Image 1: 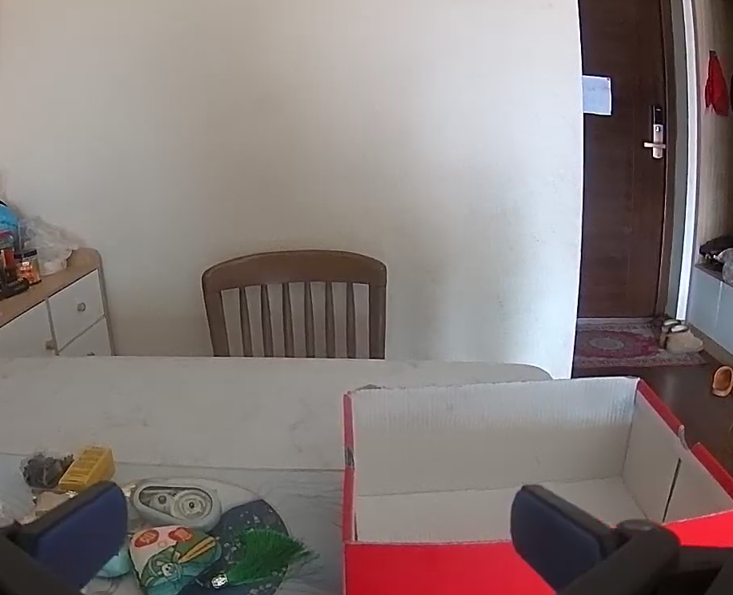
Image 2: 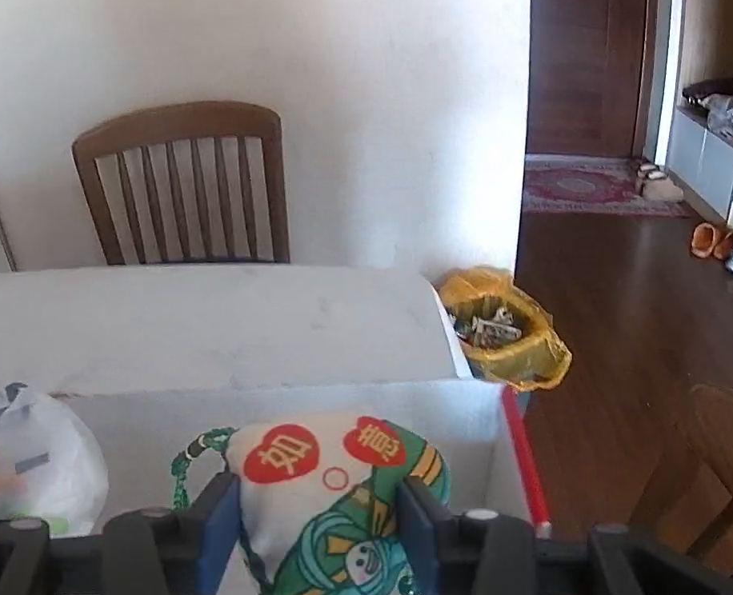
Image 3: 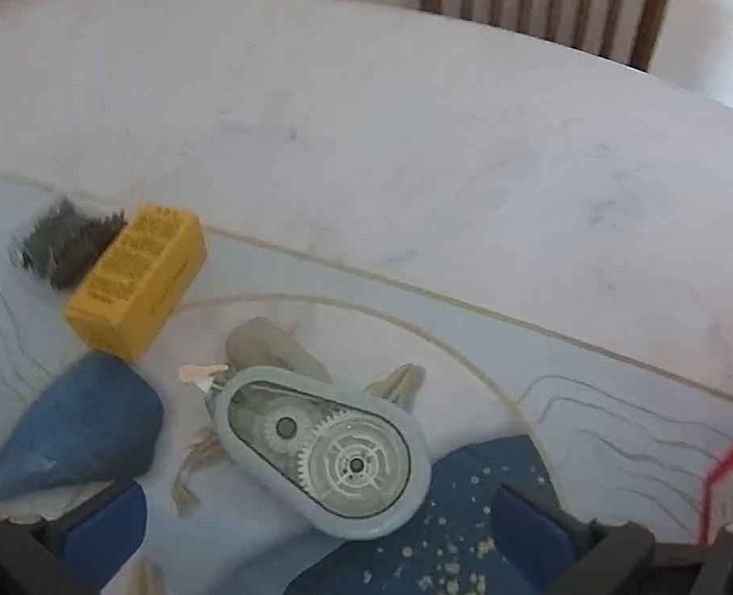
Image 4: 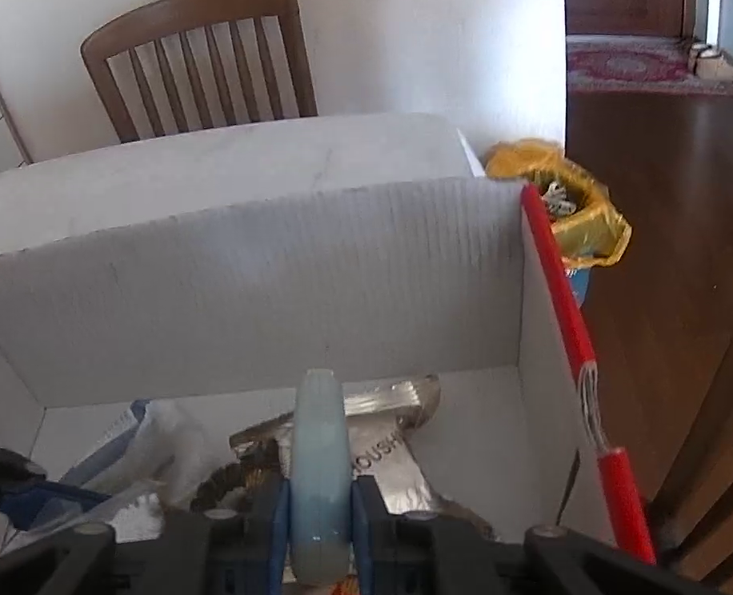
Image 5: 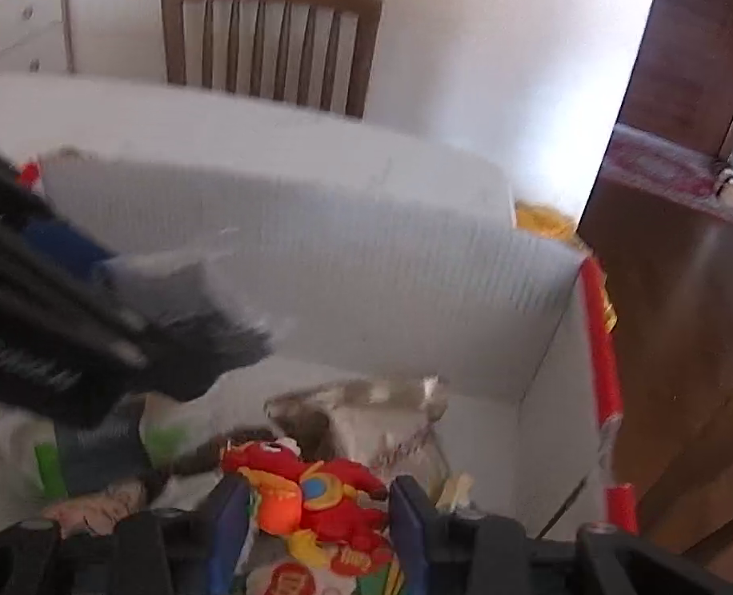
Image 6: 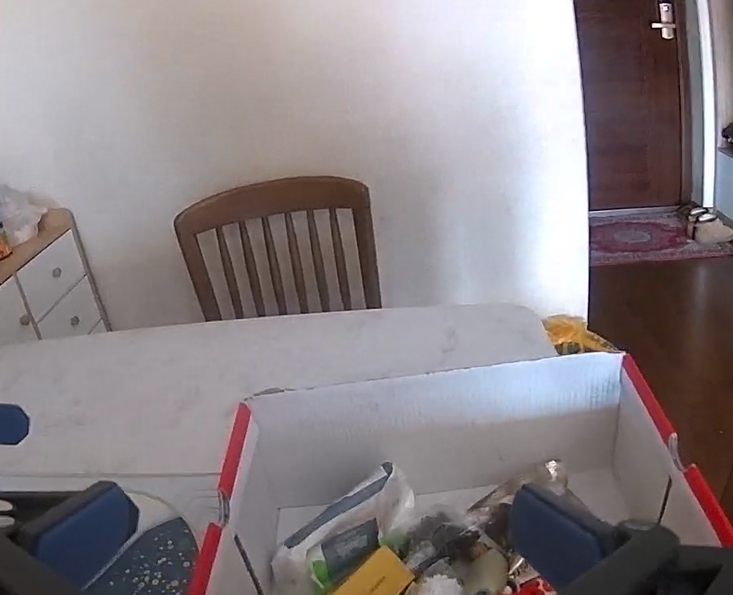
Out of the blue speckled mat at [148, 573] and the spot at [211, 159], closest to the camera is the blue speckled mat at [148, 573].
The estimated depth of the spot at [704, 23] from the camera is 236 cm.
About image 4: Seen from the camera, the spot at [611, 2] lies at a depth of 245 cm.
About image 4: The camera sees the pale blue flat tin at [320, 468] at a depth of 13 cm.
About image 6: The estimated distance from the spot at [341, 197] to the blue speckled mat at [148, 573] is 100 cm.
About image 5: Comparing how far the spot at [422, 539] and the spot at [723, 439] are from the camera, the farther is the spot at [723, 439].
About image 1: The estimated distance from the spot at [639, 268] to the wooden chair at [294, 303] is 240 cm.
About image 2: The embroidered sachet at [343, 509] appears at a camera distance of 12 cm.
